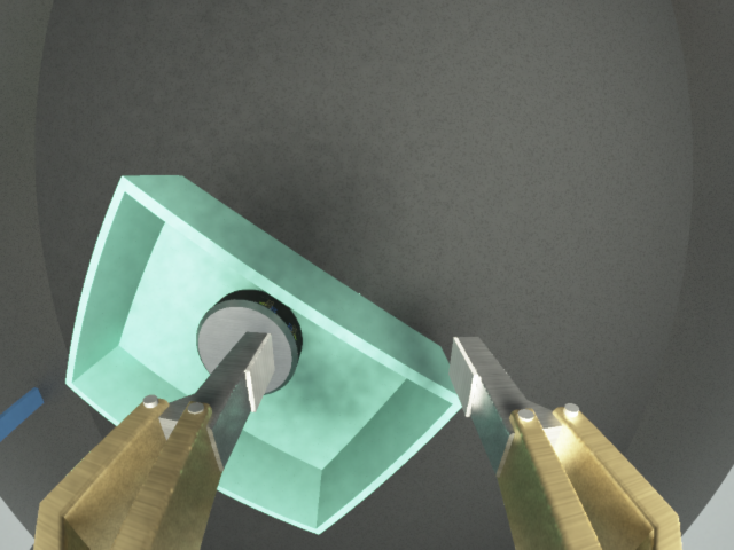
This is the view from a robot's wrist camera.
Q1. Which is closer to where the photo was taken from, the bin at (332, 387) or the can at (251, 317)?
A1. can

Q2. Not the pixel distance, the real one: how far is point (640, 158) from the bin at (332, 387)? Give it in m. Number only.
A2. 0.376

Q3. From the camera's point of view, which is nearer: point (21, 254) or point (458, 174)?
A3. point (458, 174)

